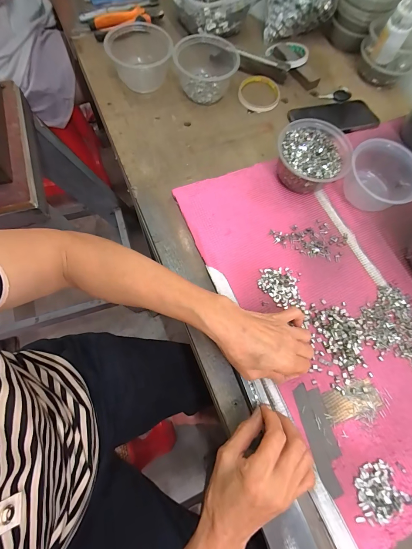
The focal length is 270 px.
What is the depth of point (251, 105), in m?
0.524
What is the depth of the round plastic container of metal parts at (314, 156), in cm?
43.4
